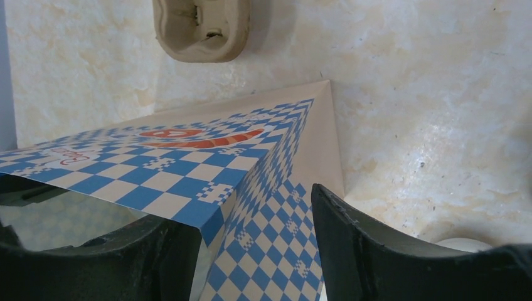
L/R offset to the blue-checked paper bag at column 215, row 166 from the tips? Answer: 18 mm to the left
How far off is the blue-checked paper bag at column 215, row 166 from whoever took this picture? Answer: around 118 mm
